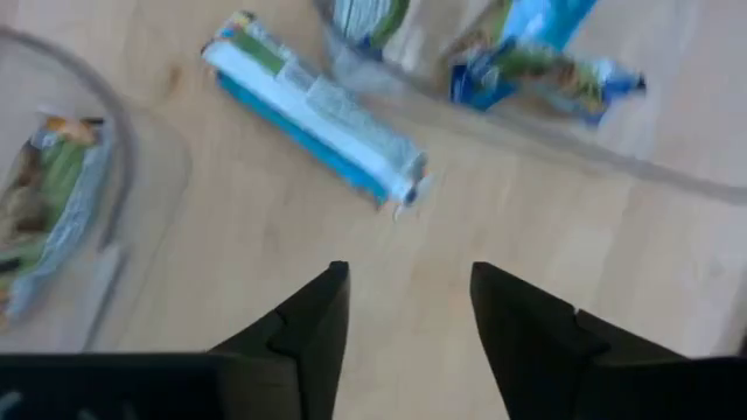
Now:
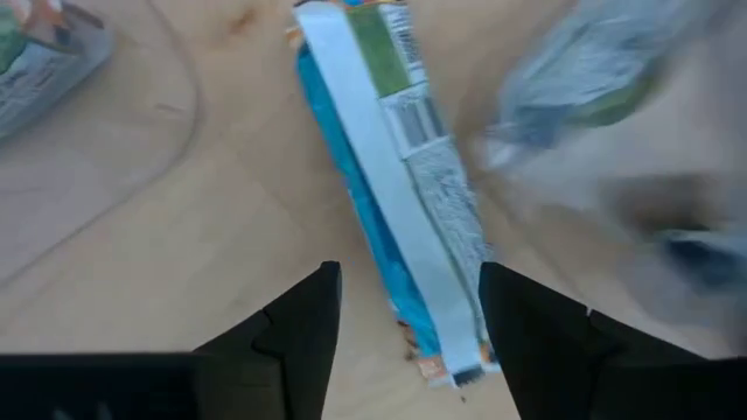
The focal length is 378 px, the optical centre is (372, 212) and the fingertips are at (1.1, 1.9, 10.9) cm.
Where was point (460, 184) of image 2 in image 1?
[344, 96]
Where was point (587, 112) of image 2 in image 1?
[378, 34]
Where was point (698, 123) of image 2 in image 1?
out of view
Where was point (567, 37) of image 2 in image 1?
out of view
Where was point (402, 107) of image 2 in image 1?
[289, 74]
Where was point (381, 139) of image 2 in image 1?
[289, 98]
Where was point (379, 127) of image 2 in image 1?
[285, 92]
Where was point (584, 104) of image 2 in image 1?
[374, 29]
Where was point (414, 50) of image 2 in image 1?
[277, 40]
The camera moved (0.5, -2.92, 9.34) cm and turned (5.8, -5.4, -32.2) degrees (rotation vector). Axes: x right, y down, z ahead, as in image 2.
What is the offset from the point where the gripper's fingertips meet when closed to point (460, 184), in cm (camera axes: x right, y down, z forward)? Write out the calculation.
In image 1: (344, 96)
Lens distortion: small
With the camera's turn undone = (344, 96) rotated by (-5.8, 5.4, 32.2) degrees = (433, 147)
Disparity in y = 147 - 184 = -37 px
Pixels from centre = 147 - 212 = -65 px
Depth = (focal length × move down - pixels from centre × move ahead) / disparity = (378 × (-2.92) - (-65) × 9.34) / (-37) = (-1103.76 - (-607.1)) / (-37) = -496.66 / (-37) = 13.4 cm
Right of the camera = (x - centre x) × depth / focal length = (460 - 372) × 13.4 / 378 = 3.1 cm
Down from the camera = (y - centre y) × depth / focal length = (184 - 212) × 13.4 / 378 = -1.0 cm
Offset = (right, down, depth) - fingertips = (3.1, -1.0, 13.4) - (1.1, 1.9, 10.9) = (2.0, -2.9, 2.5) cm
Between the fingers? no
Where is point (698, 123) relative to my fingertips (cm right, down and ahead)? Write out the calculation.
In image 1: out of view, so can't triangulate
Depth ≈ 14.4 cm
Right of the camera ≈ 12.6 cm
Down from the camera ≈ -3.5 cm
Offset = (right, down, depth) - fingertips = (12.6, -3.5, 14.4) - (1.1, 1.9, 10.9) = (11.5, -5.4, 3.5) cm
Between the fingers? no
